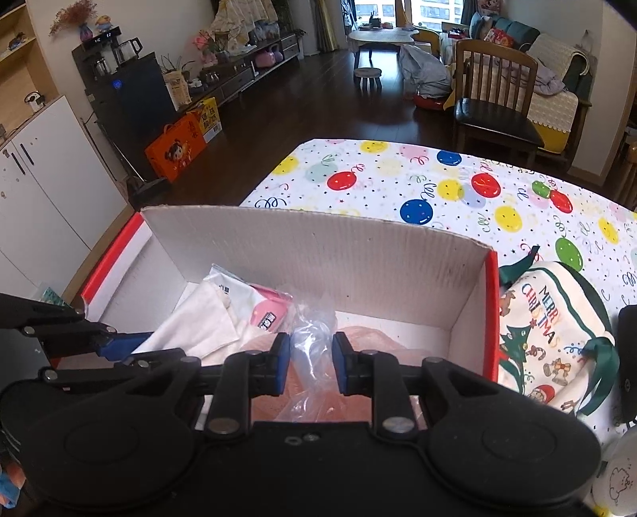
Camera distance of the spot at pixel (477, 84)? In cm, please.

114.9 cm

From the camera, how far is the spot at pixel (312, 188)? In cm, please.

37.7 cm

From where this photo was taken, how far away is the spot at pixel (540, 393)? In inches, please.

6.9 in

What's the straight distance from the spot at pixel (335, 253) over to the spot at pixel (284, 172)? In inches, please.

9.6 in

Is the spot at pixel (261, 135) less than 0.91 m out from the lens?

no

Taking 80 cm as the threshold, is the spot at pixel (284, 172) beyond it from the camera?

no

